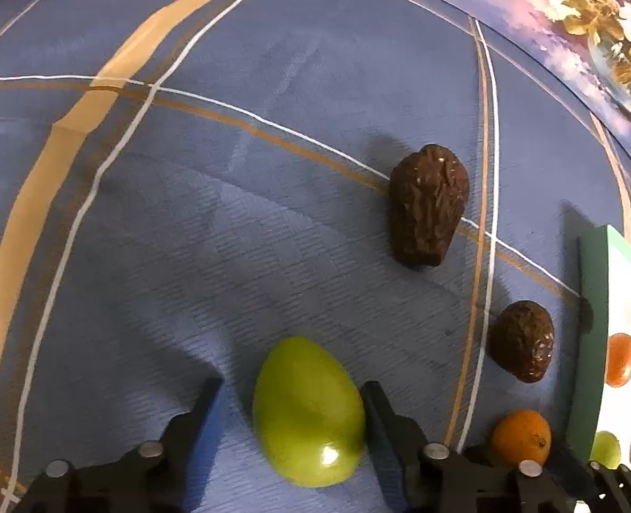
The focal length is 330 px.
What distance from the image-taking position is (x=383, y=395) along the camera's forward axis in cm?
10.4

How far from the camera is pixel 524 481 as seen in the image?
0.055 metres

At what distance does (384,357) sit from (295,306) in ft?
0.143

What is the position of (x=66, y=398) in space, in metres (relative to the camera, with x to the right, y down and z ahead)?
(-0.101, 0.054, 0.096)

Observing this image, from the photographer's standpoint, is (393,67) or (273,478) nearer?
(273,478)

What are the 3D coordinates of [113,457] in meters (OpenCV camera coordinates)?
(-0.079, 0.077, 0.094)

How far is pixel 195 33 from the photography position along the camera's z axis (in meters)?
0.163

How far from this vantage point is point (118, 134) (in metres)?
0.133

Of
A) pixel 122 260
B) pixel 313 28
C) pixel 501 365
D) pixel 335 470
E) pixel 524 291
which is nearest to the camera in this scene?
pixel 335 470

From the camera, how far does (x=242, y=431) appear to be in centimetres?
11.0

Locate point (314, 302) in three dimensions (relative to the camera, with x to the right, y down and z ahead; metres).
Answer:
(0.000, 0.019, 0.132)

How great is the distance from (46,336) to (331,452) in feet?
0.403

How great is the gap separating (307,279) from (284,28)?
16.8 centimetres

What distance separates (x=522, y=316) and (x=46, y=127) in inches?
10.26

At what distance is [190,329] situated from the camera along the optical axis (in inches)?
4.62

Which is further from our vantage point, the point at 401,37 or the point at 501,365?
the point at 401,37

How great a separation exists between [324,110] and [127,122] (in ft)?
0.330

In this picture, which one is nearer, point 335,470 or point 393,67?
point 335,470

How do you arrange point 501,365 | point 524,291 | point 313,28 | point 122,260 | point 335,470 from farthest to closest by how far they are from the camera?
1. point 313,28
2. point 524,291
3. point 501,365
4. point 122,260
5. point 335,470

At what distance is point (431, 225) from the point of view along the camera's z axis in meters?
0.134

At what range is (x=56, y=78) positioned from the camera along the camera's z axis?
0.135 m

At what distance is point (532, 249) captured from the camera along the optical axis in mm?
174

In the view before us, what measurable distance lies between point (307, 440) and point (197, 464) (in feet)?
0.118
